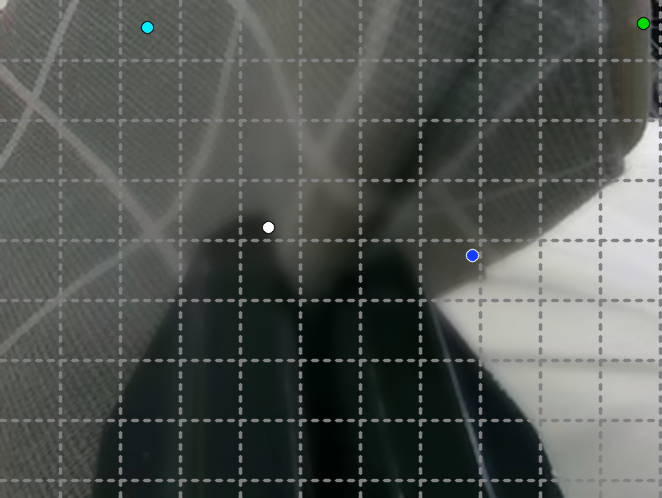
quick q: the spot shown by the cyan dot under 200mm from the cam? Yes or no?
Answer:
Yes
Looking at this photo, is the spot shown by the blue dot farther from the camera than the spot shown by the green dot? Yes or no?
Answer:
Yes
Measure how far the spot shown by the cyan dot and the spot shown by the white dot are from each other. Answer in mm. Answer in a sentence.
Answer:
The 3D distance between the spot shown by the cyan dot and the spot shown by the white dot comes to 45mm.
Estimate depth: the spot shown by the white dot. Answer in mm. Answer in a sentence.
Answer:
The z-distance from the camera to the spot shown by the white dot is 87mm.
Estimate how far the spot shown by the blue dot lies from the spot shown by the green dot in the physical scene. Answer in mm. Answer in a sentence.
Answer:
Measured point to point, the spot shown by the green dot and the spot shown by the blue dot are 30mm apart.
